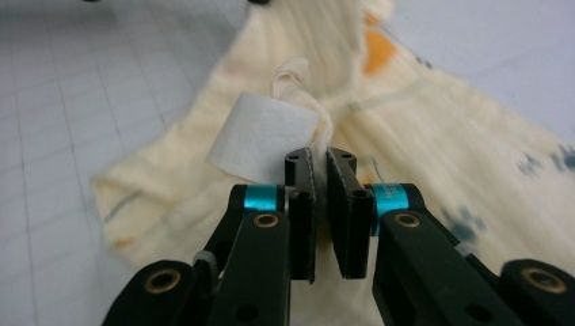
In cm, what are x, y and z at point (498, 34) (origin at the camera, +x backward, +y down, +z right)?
(-22.7, -9.9, 16.4)

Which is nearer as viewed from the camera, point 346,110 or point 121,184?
point 121,184

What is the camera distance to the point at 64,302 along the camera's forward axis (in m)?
0.118

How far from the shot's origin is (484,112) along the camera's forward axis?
18.2 cm

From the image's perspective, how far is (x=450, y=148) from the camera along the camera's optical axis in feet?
0.540

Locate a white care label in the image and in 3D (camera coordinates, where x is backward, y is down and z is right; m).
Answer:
(262, 140), at (-0.143, -0.011, -0.012)

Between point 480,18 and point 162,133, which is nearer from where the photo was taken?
point 162,133

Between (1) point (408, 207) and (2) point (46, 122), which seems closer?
(1) point (408, 207)

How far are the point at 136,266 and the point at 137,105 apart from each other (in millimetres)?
100

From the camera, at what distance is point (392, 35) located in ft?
0.727

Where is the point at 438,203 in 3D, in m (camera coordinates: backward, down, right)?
(-0.147, 0.020, 0.076)

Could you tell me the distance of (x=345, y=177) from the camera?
0.289 ft

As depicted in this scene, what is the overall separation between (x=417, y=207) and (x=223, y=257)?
0.052 m

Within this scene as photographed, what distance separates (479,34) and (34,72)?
316 millimetres

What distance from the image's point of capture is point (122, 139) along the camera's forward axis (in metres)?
0.162

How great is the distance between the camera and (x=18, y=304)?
0.384ft

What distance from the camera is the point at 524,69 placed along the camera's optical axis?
20.6 cm
